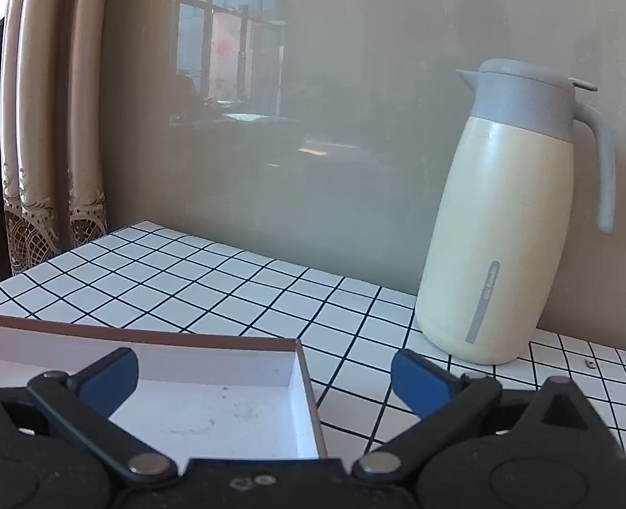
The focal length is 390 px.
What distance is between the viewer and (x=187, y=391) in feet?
0.885

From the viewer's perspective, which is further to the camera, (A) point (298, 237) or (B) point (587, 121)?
(A) point (298, 237)

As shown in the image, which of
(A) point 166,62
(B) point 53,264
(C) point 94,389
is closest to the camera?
(C) point 94,389

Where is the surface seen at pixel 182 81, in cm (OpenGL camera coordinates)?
(-18.8, 25.9, -52.0)

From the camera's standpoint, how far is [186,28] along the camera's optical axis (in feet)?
1.604

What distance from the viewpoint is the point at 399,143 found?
1.467 ft

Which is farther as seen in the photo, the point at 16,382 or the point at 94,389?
the point at 16,382

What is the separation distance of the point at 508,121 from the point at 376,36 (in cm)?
21.3

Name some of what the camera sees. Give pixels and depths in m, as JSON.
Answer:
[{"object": "cream thermos jug", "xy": [501, 238], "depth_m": 0.306}]

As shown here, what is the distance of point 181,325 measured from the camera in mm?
353

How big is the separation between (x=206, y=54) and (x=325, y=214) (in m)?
0.285

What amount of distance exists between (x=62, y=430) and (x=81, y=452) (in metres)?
0.015

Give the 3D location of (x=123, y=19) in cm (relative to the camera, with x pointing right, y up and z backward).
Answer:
(-30.6, 40.1, -51.5)

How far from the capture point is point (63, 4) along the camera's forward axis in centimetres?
43.1

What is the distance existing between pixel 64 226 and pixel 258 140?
36.7 centimetres

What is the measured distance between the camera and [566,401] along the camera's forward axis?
7.6 cm

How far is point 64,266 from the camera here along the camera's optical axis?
417 millimetres

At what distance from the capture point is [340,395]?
0.980 feet
